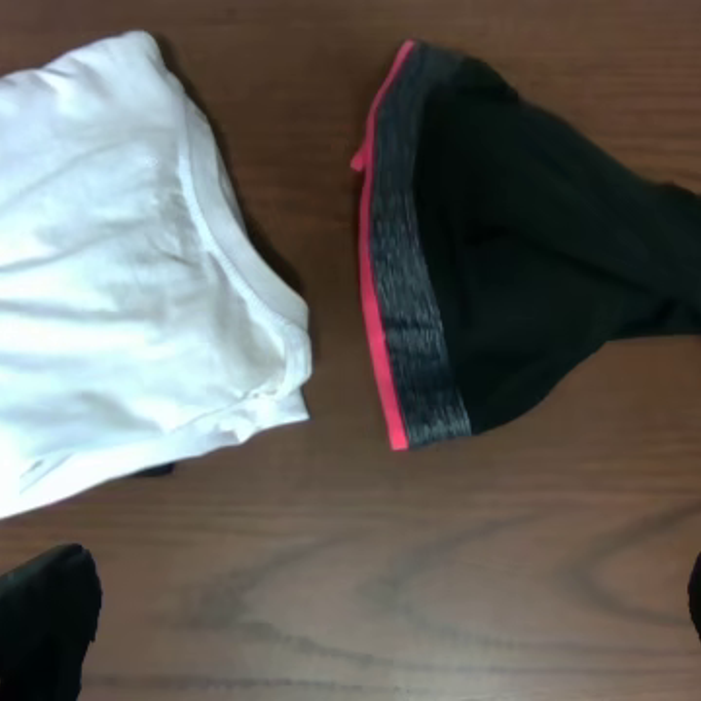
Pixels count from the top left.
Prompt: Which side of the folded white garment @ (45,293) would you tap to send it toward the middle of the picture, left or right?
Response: left

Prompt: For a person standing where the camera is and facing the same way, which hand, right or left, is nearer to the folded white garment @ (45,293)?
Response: left

